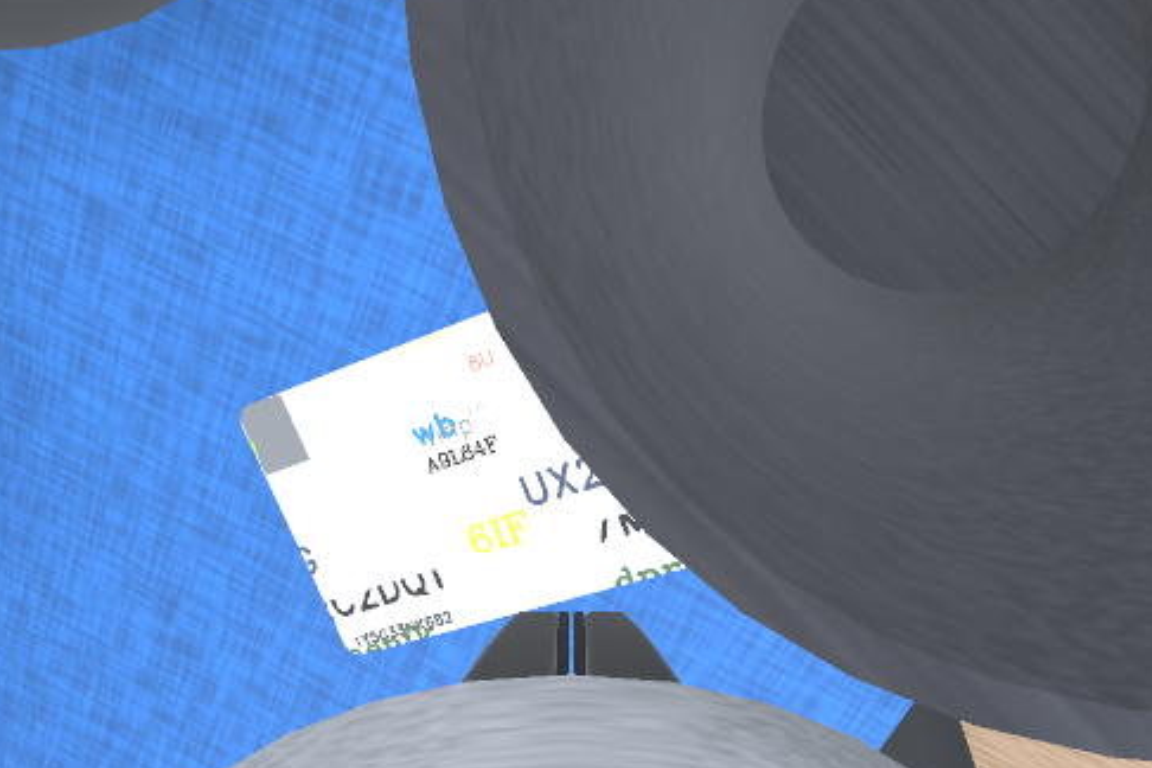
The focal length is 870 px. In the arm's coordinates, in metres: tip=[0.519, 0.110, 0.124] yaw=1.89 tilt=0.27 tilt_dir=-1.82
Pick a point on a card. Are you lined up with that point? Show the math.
Card: at (439, 491)
Where the gripper would land: (623, 536)
Offset right in the picture ≈ -0.035 m
Offset up in the picture ≈ 0.006 m
Picture right, in the arm's axes = (cos(yaw), sin(yaw)) = (cos(1.89), sin(1.89)) = (-0.314, 0.949)
Picture up, in the arm's axes = (-sin(yaw), cos(yaw)) = (-0.949, -0.314)
Move = offset right * picture right + offset up * picture up = -0.035 * (-0.314, 0.949) + 0.006 * (-0.949, -0.314) = (0.005, -0.035) m
New position = tip + move = (0.519, 0.110) + (0.005, -0.035) = (0.524, 0.075) m
Distance to move = sqrt(0.005^2 + (-0.035)^2) = 0.035 m
Lined up (within 0.02 m)? 0.035 >= 0.02, so no
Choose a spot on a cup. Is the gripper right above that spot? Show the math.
Cup: at (873, 224)
Where the gripper would land: (623, 536)
Offset right in the picture ≈ 0.037 m
Offset up in the picture ≈ 0.054 m
Picture right, in the arm's axes = (cos(yaw), sin(yaw)) = (cos(1.89), sin(1.89)) = (-0.314, 0.949)
Picture up, in the arm's axes = (-sin(yaw), cos(yaw)) = (-0.949, -0.314)
Move = offset right * picture right + offset up * picture up = 0.037 * (-0.314, 0.949) + 0.054 * (-0.949, -0.314) = (-0.063, 0.018) m
New position = tip + move = (0.519, 0.110) + (-0.063, 0.018) = (0.456, 0.128) m
Distance to move = sqrt((-0.063)^2 + 0.018^2) = 0.066 m
Lined up (within 0.02 m)? 0.066 >= 0.02, so no
